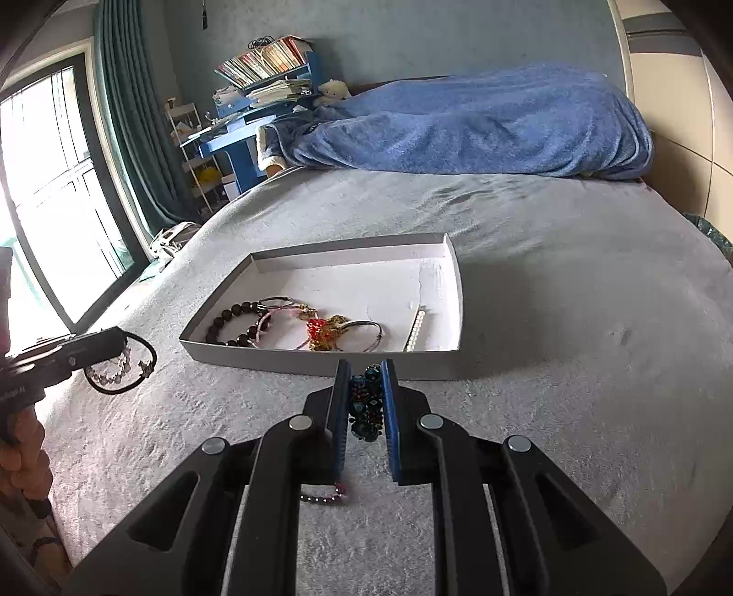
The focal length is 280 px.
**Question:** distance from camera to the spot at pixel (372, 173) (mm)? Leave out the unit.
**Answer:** 819

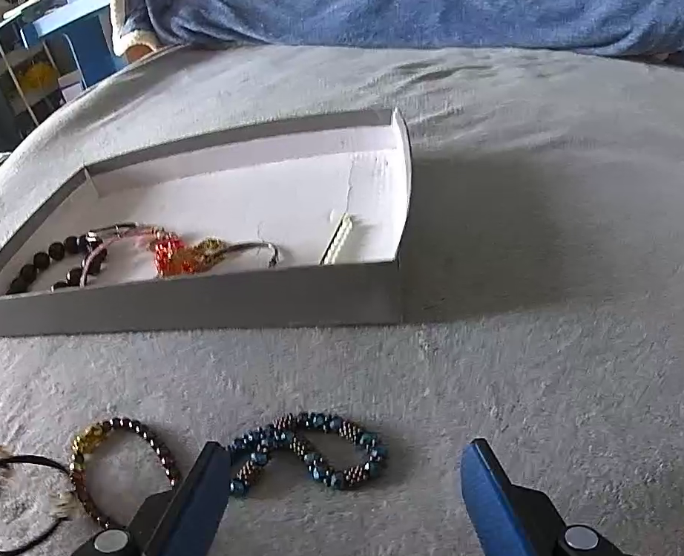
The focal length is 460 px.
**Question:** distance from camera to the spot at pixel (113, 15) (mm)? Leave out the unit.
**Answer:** 819

